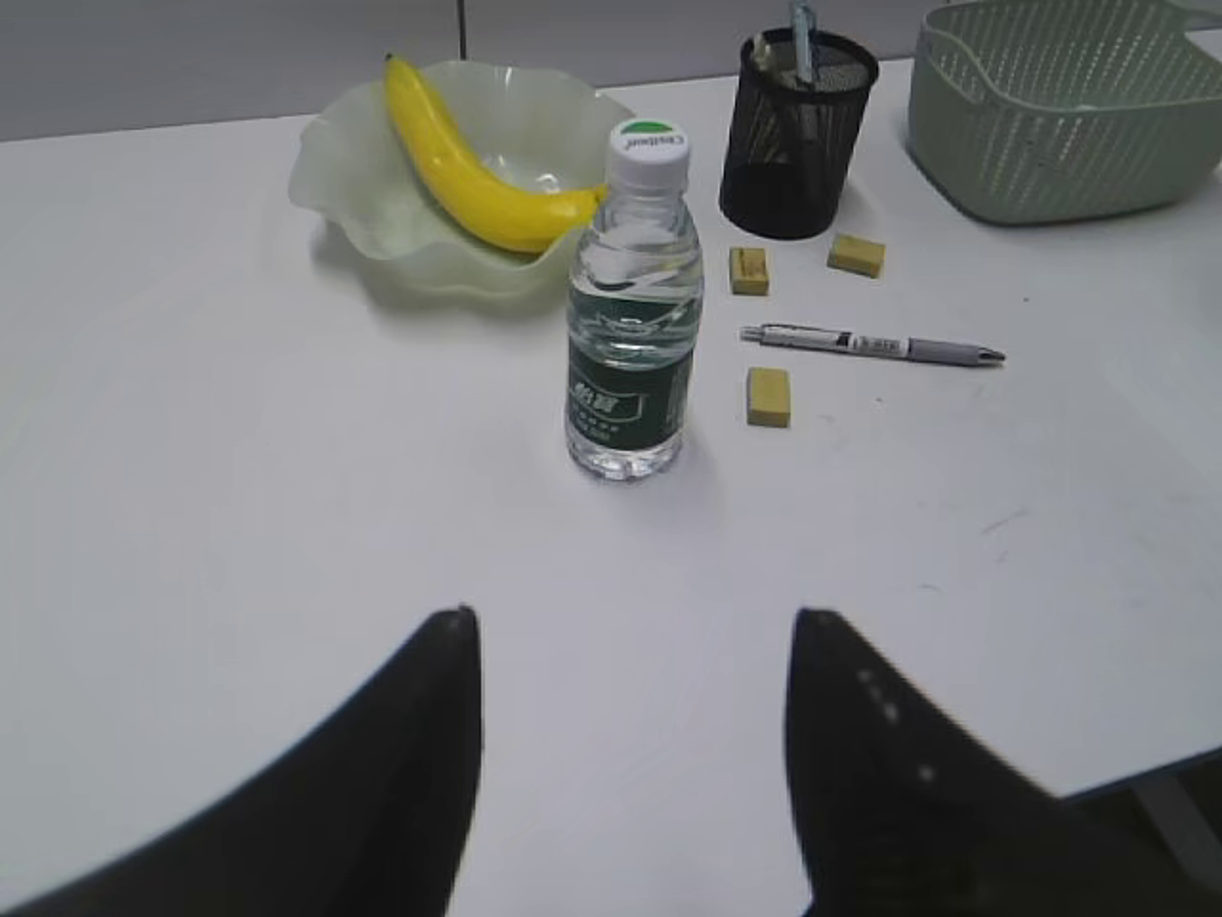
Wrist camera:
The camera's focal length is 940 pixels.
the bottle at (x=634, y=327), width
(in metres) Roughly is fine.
Probably around 0.06 metres.

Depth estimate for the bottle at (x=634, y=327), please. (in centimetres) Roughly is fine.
The camera is 38 centimetres from the bottle at (x=634, y=327).

